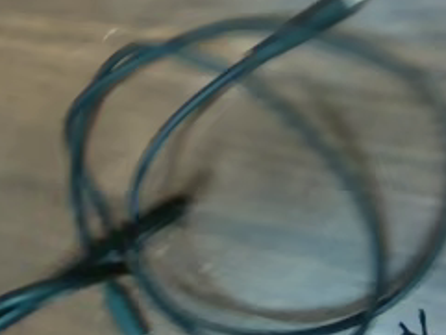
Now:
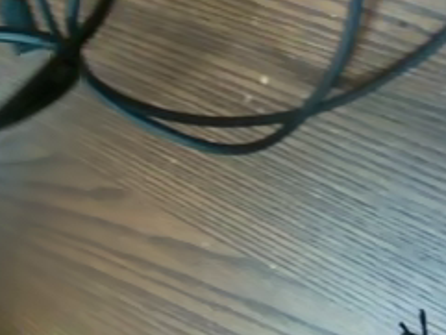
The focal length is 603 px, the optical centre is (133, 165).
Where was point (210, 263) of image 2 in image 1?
out of view
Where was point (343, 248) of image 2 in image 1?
out of view
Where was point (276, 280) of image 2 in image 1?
out of view
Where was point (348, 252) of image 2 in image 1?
out of view
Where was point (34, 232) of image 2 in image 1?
out of view
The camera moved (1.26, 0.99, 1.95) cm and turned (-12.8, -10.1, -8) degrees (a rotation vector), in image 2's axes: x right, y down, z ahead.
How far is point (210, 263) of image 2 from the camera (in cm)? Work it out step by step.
In image 1: out of view, so can't triangulate
Depth by eye ≈ 27.8 cm
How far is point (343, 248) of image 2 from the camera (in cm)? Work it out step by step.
In image 1: out of view, so can't triangulate
Depth by eye ≈ 23.1 cm
